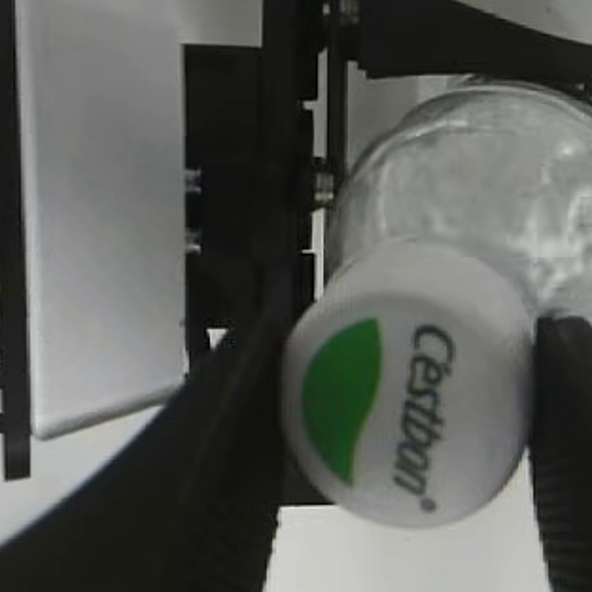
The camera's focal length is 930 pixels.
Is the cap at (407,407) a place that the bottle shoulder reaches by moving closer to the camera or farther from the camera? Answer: closer
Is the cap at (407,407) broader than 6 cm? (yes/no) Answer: No
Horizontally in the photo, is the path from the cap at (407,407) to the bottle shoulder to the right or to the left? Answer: right
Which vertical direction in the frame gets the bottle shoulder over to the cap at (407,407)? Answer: down
